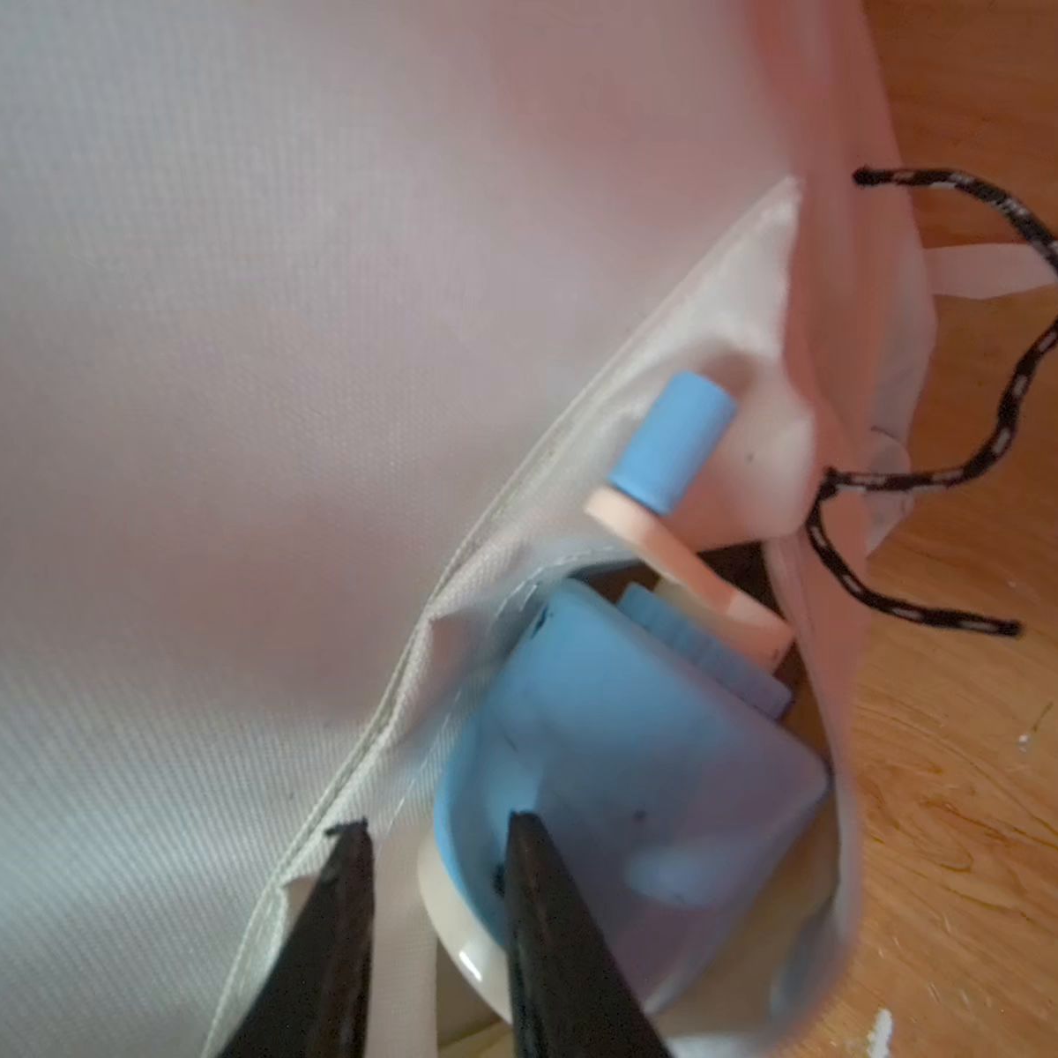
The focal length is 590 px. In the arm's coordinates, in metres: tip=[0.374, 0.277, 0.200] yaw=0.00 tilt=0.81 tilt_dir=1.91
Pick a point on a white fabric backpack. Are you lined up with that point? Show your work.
White fabric backpack: at (153, 339)
Spot straight below the gripper: (583, 761)
Error right in the image ≈ -0.015 m
Error up in the image ≈ 0.057 m
Image right, in the arm's axes = (cos(yaw), sin(yaw)) = (cos(0.00), sin(0.00)) = (1.000, 0.000)
Image up, in the arm's axes = (-sin(yaw), cos(yaw)) = (0.000, 1.000)
Move = error right · image right + error up · image up = -0.015 · (1.000, 0.000) + 0.057 · (0.000, 1.000) = (-0.015, 0.057) m
Goal = tip + move = (0.374, 0.277) + (-0.015, 0.057) = (0.359, 0.334) m
Distance to move = √((-0.015)² + 0.057²) = 0.059 m
Lined up (within 0.02 m)? 0.059 ≥ 0.02, so no
